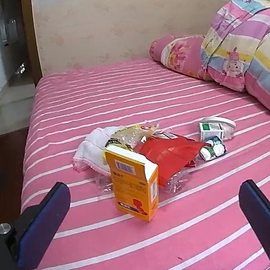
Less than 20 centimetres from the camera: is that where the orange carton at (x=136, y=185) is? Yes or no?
no

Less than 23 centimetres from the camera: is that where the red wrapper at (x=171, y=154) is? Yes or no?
no

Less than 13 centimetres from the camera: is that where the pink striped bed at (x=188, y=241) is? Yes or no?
no

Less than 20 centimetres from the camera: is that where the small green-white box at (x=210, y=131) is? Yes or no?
no

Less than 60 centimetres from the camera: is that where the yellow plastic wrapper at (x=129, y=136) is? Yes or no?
yes

